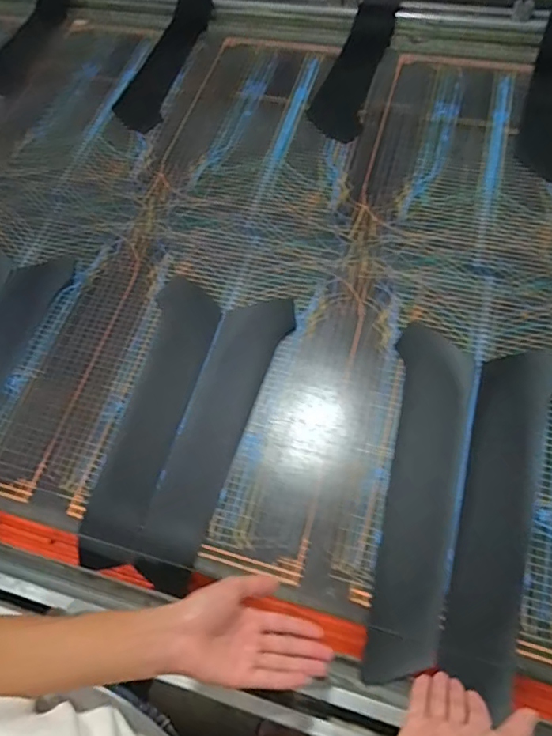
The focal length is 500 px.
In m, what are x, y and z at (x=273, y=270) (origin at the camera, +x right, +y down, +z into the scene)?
(-0.005, -0.165, 0.843)

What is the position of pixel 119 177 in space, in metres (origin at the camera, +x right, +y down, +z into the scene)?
(-0.305, -0.370, 0.966)

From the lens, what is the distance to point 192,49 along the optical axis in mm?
1214

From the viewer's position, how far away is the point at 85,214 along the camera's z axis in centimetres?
91.4

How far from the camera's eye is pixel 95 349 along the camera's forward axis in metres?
0.79

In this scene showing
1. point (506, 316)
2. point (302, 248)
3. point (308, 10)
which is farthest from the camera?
point (308, 10)

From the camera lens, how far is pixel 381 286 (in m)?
0.81

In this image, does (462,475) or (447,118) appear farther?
(447,118)

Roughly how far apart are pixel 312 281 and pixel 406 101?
523 mm

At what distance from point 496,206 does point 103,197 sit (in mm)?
719

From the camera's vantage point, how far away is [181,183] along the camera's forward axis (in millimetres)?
938

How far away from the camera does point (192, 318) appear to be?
31.47 inches

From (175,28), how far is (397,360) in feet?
3.56

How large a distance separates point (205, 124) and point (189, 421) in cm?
70.0

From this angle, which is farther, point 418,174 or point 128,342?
point 418,174

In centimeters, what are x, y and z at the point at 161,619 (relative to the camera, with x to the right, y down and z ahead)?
(-10.4, 22.9, 45.4)

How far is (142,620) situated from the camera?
447 millimetres

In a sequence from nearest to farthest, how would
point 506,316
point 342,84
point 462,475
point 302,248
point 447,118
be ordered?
point 462,475 < point 506,316 < point 302,248 < point 447,118 < point 342,84

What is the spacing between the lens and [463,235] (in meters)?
0.85

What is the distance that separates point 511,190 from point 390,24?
0.62 metres

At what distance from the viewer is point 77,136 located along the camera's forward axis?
1.01m

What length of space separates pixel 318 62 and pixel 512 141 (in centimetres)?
48.8

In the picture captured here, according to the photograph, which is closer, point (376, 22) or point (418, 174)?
point (418, 174)
